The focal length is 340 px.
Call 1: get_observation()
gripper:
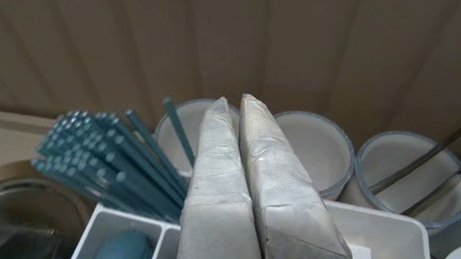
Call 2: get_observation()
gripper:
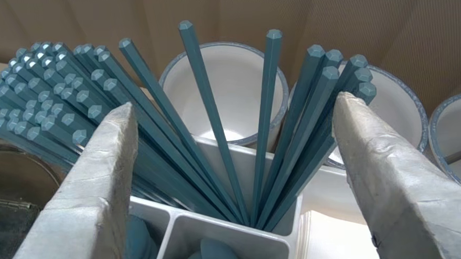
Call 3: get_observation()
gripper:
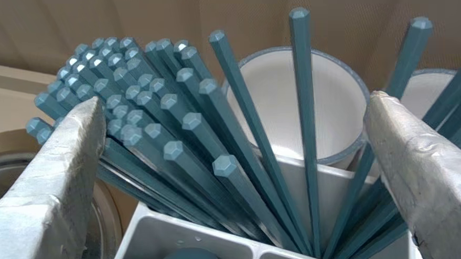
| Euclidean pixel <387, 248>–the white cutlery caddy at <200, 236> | 0.11 metres |
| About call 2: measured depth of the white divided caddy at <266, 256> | 0.21 metres |
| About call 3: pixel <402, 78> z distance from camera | 0.13 metres |
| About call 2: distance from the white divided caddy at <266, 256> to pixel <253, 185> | 0.05 metres |
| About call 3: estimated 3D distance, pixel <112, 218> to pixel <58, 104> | 0.21 metres |
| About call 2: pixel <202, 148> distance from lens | 0.23 metres |
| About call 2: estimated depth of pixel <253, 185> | 0.23 metres |
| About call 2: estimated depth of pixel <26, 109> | 0.16 metres |
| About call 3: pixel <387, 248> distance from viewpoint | 0.19 metres |
